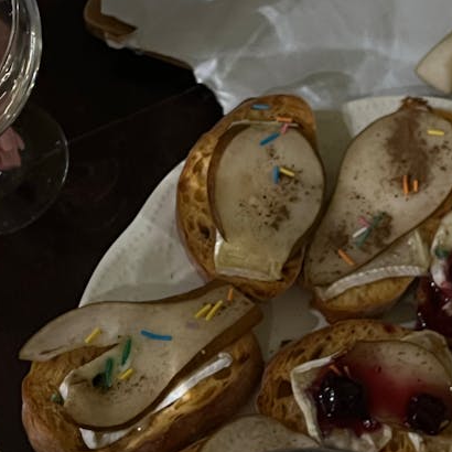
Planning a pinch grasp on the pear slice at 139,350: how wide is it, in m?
Around 0.040 metres.

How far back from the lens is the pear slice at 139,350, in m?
Around 0.624 metres.

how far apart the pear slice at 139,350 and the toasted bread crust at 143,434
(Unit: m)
Around 0.034 metres.

